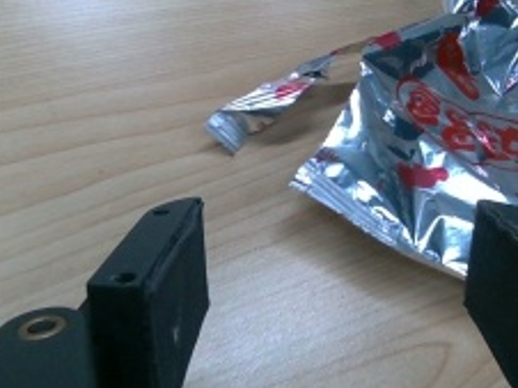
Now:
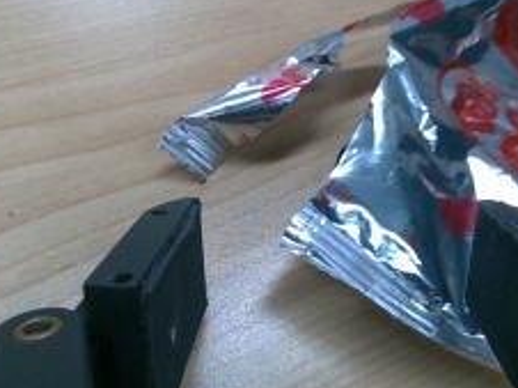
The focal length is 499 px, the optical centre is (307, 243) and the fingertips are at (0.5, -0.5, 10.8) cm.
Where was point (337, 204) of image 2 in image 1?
[327, 161]
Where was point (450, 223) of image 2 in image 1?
[405, 180]
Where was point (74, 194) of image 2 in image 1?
[143, 160]
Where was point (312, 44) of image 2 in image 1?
[308, 64]
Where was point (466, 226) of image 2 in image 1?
[417, 184]
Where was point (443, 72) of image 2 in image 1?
[400, 82]
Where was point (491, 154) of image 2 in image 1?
[435, 139]
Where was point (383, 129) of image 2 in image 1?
[359, 115]
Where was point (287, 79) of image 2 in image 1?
[292, 85]
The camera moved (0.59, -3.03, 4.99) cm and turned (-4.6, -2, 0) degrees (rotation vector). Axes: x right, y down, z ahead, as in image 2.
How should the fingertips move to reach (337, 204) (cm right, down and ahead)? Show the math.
Same point in image 1: (327, 161)
Lens distortion: small
Corrected for the turn = (327, 161) rotated by (4.6, 2, 0) degrees = (345, 119)
Shift in y = 119 − 204 = -85 px
Pixels from centre = 119 − 243 = -124 px
Depth = (focal length × move down − pixels from centre × move ahead) ÷ shift = (499 × (-3.03) − (-124) × 4.99) ÷ (-85) = (-1511.97 − (-618.76)) ÷ (-85) = -893.21 ÷ (-85) = 10.5 cm
Right of the camera = (x − centre x) × depth ÷ focal length = (337 − 307) × 10.5 ÷ 499 = 0.6 cm
Down from the camera = (y − centre y) × depth ÷ focal length = (204 − 243) × 10.5 ÷ 499 = -0.8 cm
From the fingertips = (right, down, depth) − fingertips = (0.6, -0.8, 10.5) − (0.5, -0.5, 10.8) = (0.1, -0.3, -0.3) cm
Between the fingers? yes
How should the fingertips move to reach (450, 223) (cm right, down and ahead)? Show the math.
Same point in image 1: (405, 180)
Lens distortion: small
Corrected for the turn = (405, 180) rotated by (4.6, 2, 0) degrees = (425, 138)
Shift in y = 138 − 223 = -85 px
Pixels from centre = 138 − 243 = -105 px
Depth = (focal length × move down − pixels from centre × move ahead) ÷ shift = (499 × (-3.03) − (-105) × 4.99) ÷ (-85) = (-1511.97 − (-523.95)) ÷ (-85) = -988.02 ÷ (-85) = 11.6 cm
Right of the camera = (x − centre x) × depth ÷ focal length = (450 − 307) × 11.6 ÷ 499 = 3.3 cm
Down from the camera = (y − centre y) × depth ÷ focal length = (223 − 243) × 11.6 ÷ 499 = -0.5 cm
From the fingertips = (right, down, depth) − fingertips = (3.3, -0.5, 11.6) − (0.5, -0.5, 10.8) = (2.8, 0.0, 0.8) cm
Between the fingers? maybe
